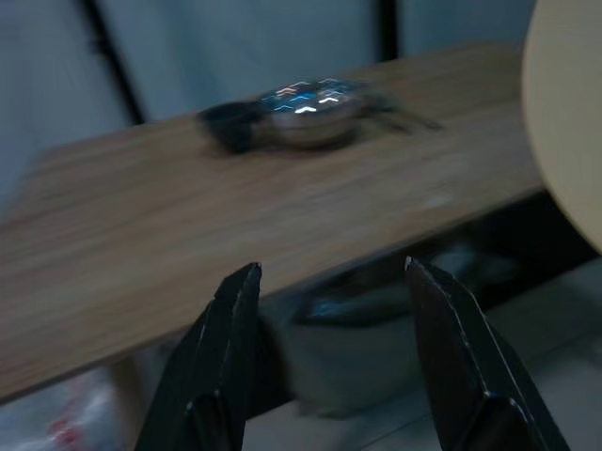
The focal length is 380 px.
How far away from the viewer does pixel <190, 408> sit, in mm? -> That's 65 mm.
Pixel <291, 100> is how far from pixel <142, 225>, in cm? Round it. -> It comes to 30 cm.
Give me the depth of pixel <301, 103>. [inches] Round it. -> It's 22 in away.
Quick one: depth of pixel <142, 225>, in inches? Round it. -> It's roughly 17 in from the lens.
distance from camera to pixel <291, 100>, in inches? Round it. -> Its depth is about 23 in.
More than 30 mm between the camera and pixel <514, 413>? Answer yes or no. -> yes
